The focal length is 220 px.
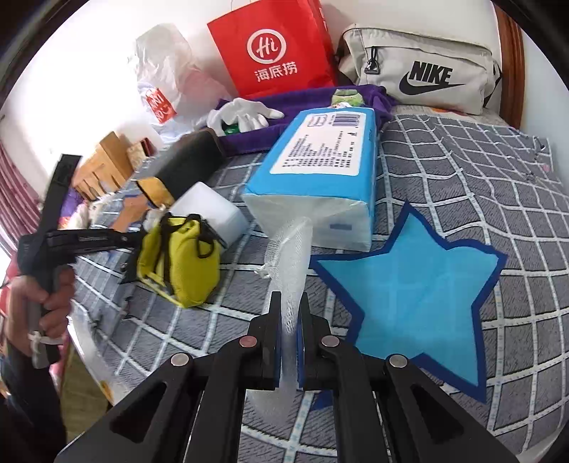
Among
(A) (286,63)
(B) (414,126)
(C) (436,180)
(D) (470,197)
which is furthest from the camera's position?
(A) (286,63)

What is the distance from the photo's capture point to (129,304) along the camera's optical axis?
0.188 meters

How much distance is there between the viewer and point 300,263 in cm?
12.3

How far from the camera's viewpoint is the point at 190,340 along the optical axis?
150 millimetres

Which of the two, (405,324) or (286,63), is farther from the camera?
(286,63)

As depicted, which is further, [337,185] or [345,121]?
[345,121]

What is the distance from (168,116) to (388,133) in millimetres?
483

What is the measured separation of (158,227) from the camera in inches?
7.40

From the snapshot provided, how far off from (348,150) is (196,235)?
0.130 metres

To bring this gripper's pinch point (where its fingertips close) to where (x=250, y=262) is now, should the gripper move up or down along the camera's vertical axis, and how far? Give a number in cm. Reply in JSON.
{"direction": "up", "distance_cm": 2.0}

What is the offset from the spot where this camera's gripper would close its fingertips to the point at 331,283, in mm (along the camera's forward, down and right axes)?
(17, -9, 28)

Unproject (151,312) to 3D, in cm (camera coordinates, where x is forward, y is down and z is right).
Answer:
(17.6, 6.8, -13.4)

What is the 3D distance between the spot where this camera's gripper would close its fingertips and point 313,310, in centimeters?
2.0

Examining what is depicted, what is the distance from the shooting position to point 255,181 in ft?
0.505

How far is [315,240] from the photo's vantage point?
0.167 metres

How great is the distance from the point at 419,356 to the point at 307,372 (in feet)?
0.259

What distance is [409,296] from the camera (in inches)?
4.90

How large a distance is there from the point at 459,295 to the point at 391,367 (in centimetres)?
9.2

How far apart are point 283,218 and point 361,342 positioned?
0.099m

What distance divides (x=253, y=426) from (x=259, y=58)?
55.6 cm

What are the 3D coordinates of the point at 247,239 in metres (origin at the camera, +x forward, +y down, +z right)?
(0.197, -0.003, -0.038)

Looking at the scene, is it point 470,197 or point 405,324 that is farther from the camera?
point 470,197

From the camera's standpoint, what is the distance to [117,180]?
2.703 ft

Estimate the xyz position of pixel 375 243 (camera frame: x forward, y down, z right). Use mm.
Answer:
(159, 1, 66)

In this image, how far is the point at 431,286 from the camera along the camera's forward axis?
12.2cm

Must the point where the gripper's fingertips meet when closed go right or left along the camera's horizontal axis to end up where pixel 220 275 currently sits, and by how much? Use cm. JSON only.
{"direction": "left", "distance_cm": 5.9}

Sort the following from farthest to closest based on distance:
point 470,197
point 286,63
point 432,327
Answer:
point 286,63
point 470,197
point 432,327
